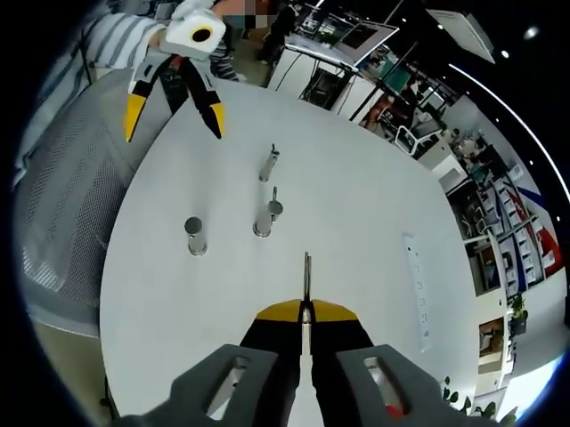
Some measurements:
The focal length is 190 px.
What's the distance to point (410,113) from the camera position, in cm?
Approx. 167.3 centimeters
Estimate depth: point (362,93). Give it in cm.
Approx. 162.1 centimeters
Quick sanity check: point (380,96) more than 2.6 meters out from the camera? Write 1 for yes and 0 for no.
0
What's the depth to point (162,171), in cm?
Approx. 24.1 centimeters
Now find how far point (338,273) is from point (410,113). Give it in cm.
Approx. 228.2 centimeters
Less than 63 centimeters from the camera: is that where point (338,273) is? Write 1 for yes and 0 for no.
1
